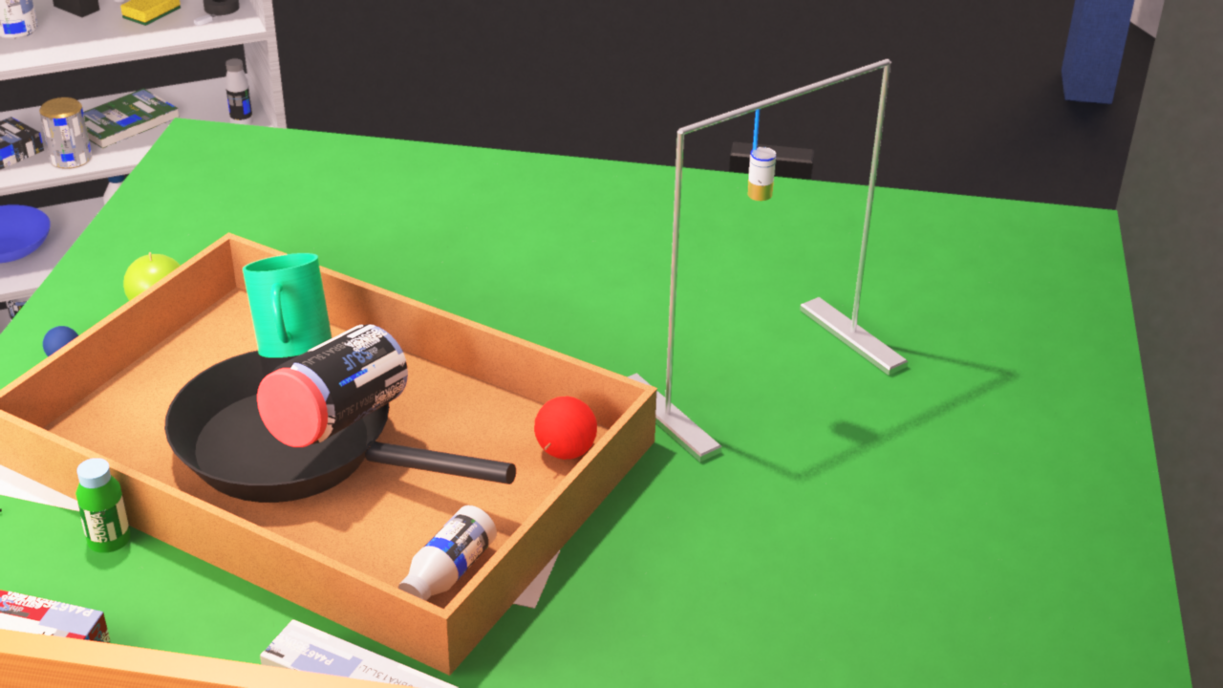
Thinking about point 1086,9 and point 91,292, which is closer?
point 91,292

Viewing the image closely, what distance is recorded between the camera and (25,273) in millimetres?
3076

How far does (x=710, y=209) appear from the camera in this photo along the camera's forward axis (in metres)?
2.206

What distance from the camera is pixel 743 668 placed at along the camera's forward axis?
154.1cm

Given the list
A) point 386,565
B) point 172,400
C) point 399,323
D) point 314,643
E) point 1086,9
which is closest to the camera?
point 314,643

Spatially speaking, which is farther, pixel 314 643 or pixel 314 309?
pixel 314 309

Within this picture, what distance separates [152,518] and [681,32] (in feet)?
10.177

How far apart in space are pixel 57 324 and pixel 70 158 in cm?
106.8

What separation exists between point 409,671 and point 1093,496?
0.761 metres

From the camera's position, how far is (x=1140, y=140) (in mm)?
2108

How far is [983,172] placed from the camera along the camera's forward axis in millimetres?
3912

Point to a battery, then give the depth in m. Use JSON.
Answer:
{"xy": [761, 174], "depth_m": 1.691}

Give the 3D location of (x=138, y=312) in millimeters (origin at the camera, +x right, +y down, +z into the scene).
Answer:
(-548, -36, 1884)

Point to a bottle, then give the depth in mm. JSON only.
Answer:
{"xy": [101, 507], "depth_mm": 1618}

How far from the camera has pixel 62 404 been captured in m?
1.821

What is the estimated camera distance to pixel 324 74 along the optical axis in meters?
4.269

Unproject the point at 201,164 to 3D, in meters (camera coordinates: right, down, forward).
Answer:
(-0.575, -0.251, 2.281)

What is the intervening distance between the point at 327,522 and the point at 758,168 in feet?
1.897

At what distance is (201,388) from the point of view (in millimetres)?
1812
